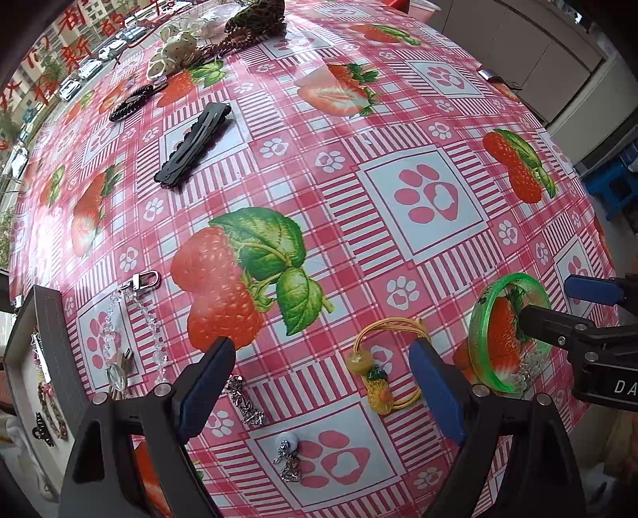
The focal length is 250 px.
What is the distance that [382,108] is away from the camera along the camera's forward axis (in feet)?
0.54

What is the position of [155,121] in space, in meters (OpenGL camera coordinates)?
(-0.166, 0.150, -0.169)

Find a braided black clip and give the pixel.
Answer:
[132,104]

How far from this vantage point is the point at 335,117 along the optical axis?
0.527 ft

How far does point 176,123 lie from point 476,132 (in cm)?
27.2

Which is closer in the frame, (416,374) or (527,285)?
(416,374)

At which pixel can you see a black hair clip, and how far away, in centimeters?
[193, 144], 15.2 centimeters

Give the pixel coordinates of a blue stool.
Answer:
[614,191]

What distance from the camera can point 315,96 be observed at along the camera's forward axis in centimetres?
16.7

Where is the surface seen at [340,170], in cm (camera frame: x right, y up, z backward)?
(1.2, 6.6, -14.9)

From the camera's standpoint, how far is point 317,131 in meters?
0.16

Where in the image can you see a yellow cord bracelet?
(379, 373)

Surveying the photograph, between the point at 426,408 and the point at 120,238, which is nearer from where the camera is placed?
the point at 426,408

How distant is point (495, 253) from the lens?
0.14m

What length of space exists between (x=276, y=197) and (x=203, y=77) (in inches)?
7.94

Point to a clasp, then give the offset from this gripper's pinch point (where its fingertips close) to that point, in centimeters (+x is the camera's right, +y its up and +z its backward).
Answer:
[137,281], offset (-12.2, 2.8, 0.1)

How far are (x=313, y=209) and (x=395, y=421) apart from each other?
13.4 cm

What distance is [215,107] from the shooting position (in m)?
0.15

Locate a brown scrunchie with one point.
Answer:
(255, 20)

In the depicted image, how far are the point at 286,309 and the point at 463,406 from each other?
9.8 centimetres

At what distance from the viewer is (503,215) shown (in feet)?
0.47

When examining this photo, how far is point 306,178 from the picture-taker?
148 mm
